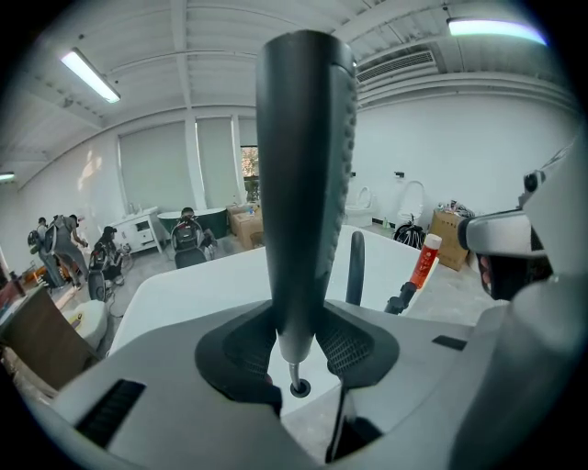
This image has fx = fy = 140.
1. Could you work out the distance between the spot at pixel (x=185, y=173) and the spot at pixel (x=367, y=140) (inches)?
Somewhere around 190.8 inches.
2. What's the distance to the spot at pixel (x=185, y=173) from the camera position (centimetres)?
The spot at pixel (x=185, y=173) sits about 280.2 centimetres away.
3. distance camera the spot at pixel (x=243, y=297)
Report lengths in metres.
0.693 metres or so.
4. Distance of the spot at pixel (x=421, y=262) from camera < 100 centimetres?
Yes.
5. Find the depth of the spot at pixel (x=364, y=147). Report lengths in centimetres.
Roughly 327.6 centimetres from the viewpoint.
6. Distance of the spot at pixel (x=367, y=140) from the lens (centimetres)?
311.8 centimetres.
